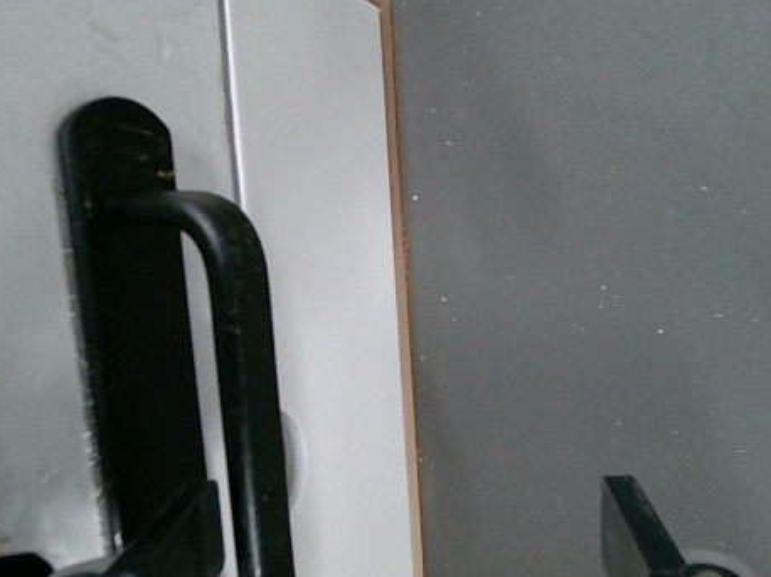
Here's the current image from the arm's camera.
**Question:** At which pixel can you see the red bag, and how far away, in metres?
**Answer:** not in the image

